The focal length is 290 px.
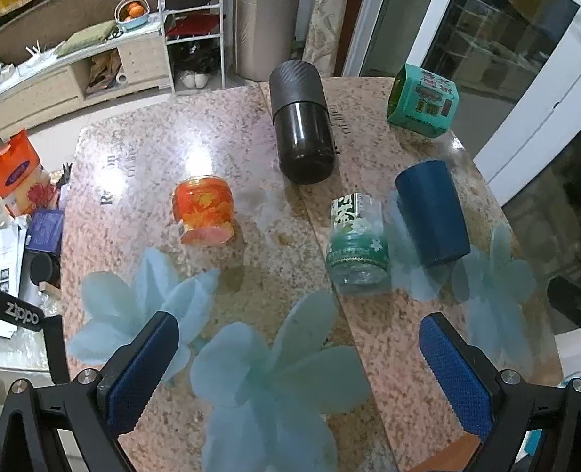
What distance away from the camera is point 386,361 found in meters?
0.279

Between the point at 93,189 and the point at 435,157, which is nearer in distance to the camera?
the point at 93,189

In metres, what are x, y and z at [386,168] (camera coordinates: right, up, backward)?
(0.138, 0.097, -0.392)

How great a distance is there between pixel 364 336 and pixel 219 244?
0.188 m

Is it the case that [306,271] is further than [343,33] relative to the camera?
No

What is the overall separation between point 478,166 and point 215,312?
85.4 centimetres

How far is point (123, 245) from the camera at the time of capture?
1.000 feet

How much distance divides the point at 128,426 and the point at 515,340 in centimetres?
43.9

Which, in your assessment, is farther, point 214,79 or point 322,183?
point 214,79

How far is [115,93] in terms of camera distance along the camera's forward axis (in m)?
1.384

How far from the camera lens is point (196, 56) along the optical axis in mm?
1381

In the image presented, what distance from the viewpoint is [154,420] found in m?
0.228

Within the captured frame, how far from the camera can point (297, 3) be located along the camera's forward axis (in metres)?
1.198

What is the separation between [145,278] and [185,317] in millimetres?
65

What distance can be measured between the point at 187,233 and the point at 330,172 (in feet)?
0.585

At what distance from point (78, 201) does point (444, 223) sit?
0.472m

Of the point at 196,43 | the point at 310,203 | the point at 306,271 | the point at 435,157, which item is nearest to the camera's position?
the point at 306,271

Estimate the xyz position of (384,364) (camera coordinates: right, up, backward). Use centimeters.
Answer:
(10.0, -13.8, -27.7)

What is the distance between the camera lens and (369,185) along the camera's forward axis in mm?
375

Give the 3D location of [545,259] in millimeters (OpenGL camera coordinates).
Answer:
(1448, -140, -1165)

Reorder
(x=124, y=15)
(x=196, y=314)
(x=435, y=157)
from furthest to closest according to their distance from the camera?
1. (x=124, y=15)
2. (x=435, y=157)
3. (x=196, y=314)

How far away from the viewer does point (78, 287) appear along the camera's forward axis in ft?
0.903

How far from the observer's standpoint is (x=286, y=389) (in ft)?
0.850
